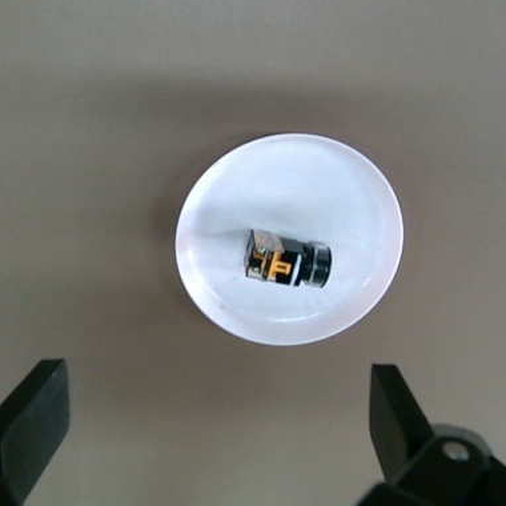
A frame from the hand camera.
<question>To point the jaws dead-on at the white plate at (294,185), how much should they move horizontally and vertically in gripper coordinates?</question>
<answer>Right 4.4 centimeters / up 3.2 centimeters.</answer>
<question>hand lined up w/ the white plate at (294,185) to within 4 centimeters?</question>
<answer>No.</answer>
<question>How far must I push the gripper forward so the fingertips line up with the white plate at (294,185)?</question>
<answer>26.0 centimeters.</answer>
